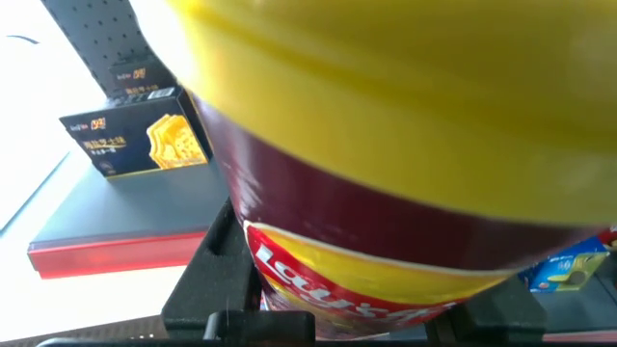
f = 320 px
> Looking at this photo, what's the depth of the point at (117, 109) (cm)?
~37.5cm
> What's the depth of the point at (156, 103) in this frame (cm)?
~36.9cm
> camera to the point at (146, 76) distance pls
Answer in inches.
~19.0in
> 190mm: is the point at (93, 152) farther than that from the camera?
yes
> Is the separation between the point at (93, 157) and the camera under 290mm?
no
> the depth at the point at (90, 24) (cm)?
~46.5cm
